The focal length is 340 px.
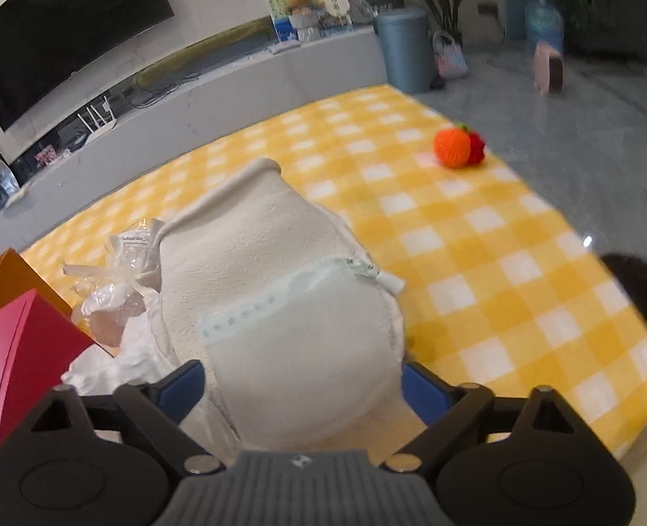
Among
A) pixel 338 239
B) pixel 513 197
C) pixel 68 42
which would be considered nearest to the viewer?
pixel 338 239

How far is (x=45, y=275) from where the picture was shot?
1.261 feet

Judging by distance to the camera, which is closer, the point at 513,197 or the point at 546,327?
the point at 546,327

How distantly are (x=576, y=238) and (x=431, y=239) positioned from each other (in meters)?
0.122

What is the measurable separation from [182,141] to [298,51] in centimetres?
67.8

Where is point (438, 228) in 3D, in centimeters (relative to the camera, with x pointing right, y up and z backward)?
(8.9, 2.8, -25.5)

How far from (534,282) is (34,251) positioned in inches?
28.04

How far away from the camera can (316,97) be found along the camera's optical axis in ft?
4.825

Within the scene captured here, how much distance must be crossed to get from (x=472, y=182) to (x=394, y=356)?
0.199 metres

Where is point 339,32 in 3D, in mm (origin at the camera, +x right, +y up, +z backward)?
(89, 1073, -1329)

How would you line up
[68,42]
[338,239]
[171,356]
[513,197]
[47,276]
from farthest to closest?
[68,42]
[47,276]
[513,197]
[338,239]
[171,356]

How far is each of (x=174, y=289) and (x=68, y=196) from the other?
72.01 inches

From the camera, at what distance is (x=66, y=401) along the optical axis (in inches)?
2.47

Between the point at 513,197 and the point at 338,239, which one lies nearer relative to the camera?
the point at 338,239

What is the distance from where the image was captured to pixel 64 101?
1.272 m

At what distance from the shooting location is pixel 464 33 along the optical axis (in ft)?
5.092

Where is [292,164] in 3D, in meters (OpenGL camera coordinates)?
(-0.033, 0.110, -0.369)

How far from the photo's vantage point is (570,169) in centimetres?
81.0

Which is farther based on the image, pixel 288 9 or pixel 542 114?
pixel 288 9

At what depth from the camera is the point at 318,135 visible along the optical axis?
1.321ft

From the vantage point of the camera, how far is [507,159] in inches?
35.25

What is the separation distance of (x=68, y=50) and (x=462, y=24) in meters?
2.085

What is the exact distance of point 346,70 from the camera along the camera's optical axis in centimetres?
140.6
